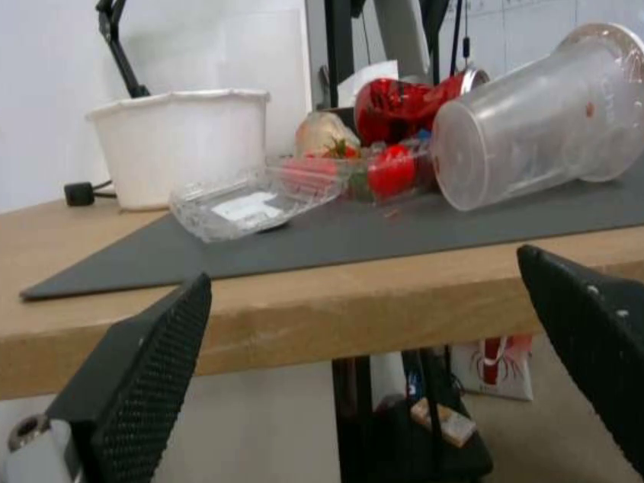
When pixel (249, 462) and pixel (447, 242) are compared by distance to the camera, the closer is pixel (447, 242).
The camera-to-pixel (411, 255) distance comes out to 18.9 centimeters.
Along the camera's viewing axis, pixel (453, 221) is 23.6 centimeters out.
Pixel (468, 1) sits 237.3 centimeters from the camera.
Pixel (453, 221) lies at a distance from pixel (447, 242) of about 4.1 centimeters.
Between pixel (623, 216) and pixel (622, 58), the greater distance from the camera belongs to pixel (622, 58).
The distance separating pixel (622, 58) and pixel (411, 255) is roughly 19.4 centimeters.
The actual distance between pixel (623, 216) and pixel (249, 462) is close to 90.7 centimeters.
